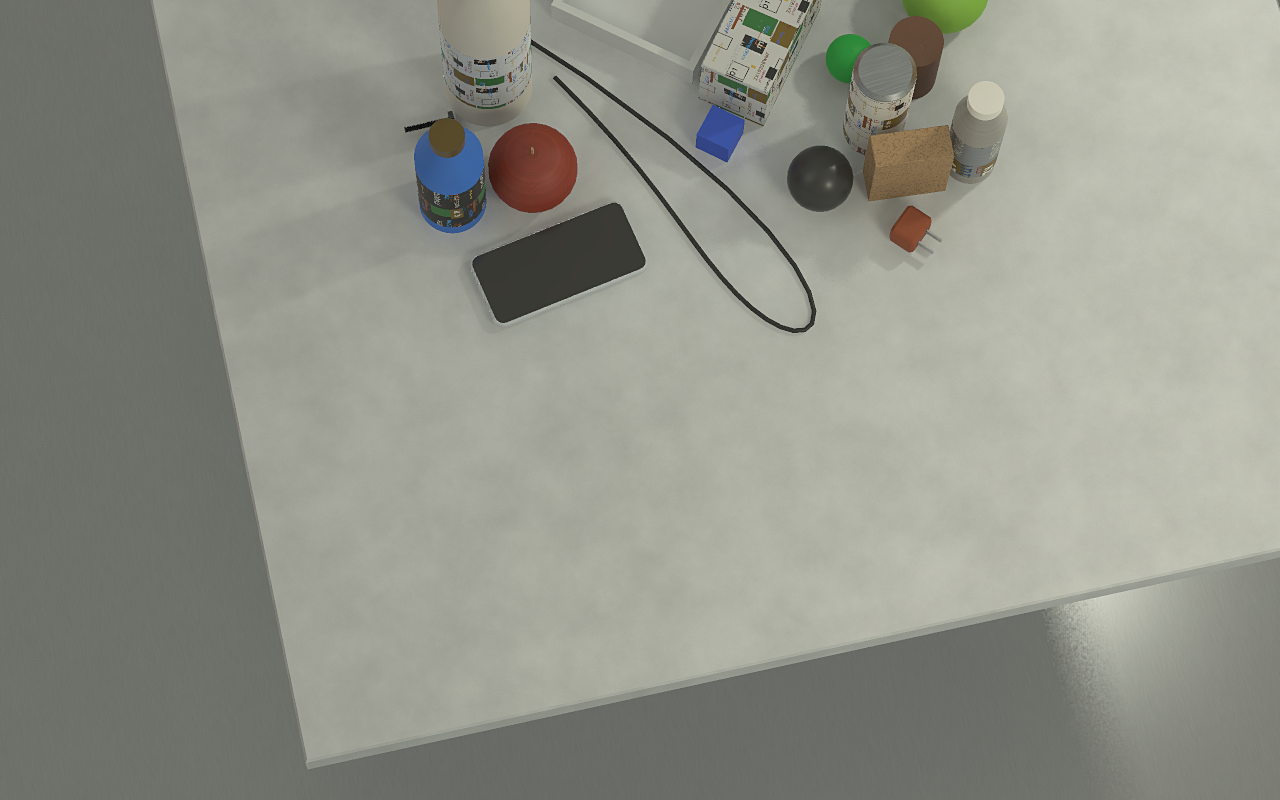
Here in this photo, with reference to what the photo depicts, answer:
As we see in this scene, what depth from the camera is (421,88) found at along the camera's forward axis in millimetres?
3230

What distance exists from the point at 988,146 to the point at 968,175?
67 mm

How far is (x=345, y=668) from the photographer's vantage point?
121.01 inches

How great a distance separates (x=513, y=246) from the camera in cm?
317.8

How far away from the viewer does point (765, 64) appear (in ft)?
10.360

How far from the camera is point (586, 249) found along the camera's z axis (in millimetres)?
3179

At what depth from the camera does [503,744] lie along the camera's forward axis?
3.956 m

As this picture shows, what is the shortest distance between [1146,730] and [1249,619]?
0.553ft

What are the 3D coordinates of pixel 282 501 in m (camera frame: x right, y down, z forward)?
(-0.299, 0.085, 3.116)

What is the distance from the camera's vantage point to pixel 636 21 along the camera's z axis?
3248mm

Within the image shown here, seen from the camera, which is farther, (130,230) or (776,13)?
(130,230)

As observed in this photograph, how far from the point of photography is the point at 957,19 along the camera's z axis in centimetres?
320.2

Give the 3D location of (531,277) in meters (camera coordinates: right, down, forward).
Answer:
(-0.092, -0.104, 3.170)

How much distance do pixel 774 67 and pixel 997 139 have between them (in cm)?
19.9

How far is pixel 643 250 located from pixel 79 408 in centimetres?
108.2

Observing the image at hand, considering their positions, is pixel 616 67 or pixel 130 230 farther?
pixel 130 230

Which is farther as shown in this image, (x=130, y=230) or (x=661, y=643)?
(x=130, y=230)

